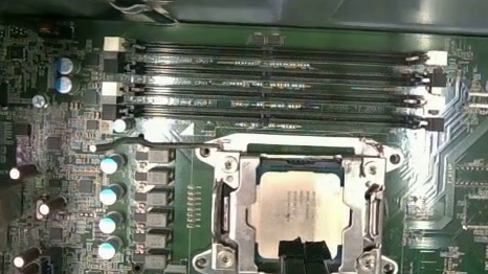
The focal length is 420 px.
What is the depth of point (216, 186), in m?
0.203
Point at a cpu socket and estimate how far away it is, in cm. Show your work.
Position in the image: (307, 188)
Edge pixels: (211, 207), (382, 213)
Span in pixels = sqrt((382 - 211)^2 + (213 - 207)^2) = 171 px
Physical span: about 8.4 cm
Depth = focal length * physical span / span in pixels = 420 * 8.4 / 171 = 20.6 cm
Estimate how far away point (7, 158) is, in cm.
20.5
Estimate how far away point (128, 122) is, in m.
0.201
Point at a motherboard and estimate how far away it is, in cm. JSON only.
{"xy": [447, 136], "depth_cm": 21.0}
